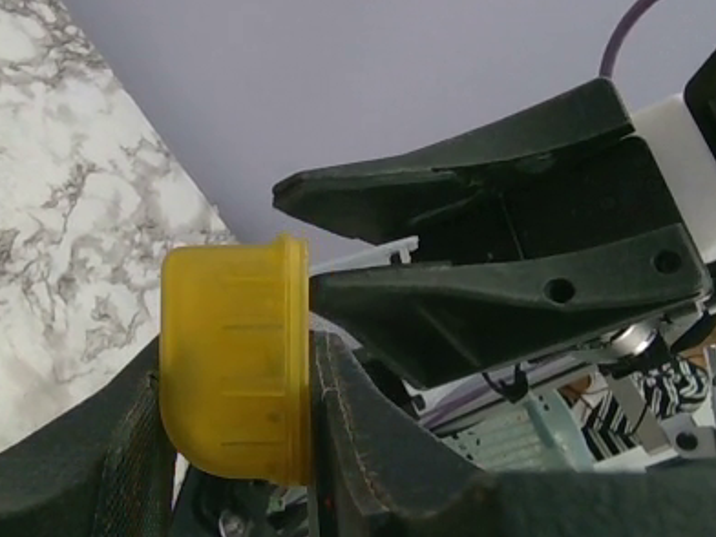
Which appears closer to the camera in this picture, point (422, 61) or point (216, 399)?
point (216, 399)

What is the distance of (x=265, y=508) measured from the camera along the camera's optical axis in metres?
0.576

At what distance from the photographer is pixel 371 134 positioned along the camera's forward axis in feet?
2.538

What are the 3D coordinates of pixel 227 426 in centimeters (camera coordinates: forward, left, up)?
(10.9, 2.0, -2.4)

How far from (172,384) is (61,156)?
0.500m

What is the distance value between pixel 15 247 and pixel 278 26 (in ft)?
1.264

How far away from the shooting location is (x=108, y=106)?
665mm

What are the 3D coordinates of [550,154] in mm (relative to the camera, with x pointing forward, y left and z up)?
(243, -63, 38)

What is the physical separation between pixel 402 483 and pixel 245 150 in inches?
28.92

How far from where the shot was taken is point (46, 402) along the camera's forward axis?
0.418 meters

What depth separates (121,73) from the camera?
0.740 metres

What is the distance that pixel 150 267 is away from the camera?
60.0cm

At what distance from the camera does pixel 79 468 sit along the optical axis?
0.076 m

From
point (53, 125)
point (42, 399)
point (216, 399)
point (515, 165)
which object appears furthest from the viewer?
point (53, 125)

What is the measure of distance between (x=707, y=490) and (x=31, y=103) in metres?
0.600

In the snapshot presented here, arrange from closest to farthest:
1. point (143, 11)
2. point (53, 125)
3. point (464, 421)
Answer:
point (53, 125) → point (143, 11) → point (464, 421)

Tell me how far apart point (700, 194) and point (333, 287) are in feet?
0.434

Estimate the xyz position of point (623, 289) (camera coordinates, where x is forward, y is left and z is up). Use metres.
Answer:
(0.219, -0.077, -0.006)

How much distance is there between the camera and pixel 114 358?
1.627 ft

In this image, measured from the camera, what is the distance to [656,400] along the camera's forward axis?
35.42 inches

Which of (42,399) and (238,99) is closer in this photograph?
(42,399)

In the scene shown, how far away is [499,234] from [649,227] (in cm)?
4.8

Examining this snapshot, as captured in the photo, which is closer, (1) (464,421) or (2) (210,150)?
(2) (210,150)
